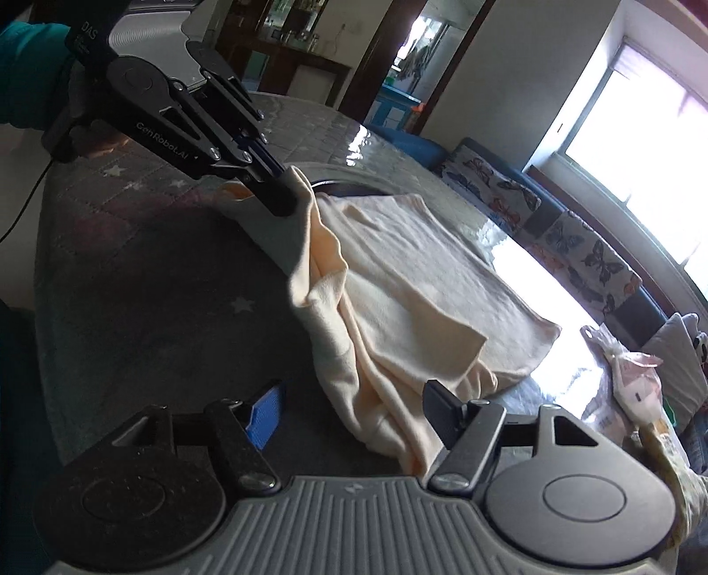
Q1. Give me the range from the camera to point (359, 47).
Options: 14 ft | 2 ft | 7 ft | 4 ft
A1. 7 ft

Q2. Give me the range from the camera to point (580, 264).
Options: 3 ft | 5 ft
A2. 5 ft

Q3. Give me the range from the camera to point (332, 201). Roughly is fine.
A3. 1 ft

Q4. Give me the range from the camera to point (358, 238).
Options: 1 ft | 2 ft
A4. 1 ft

Q5. Give me the range from the camera to point (535, 186).
Options: 5 ft | 3 ft
A5. 5 ft

Q6. Give me the range from the camera to point (628, 204).
Options: 12 ft | 6 ft
A6. 6 ft

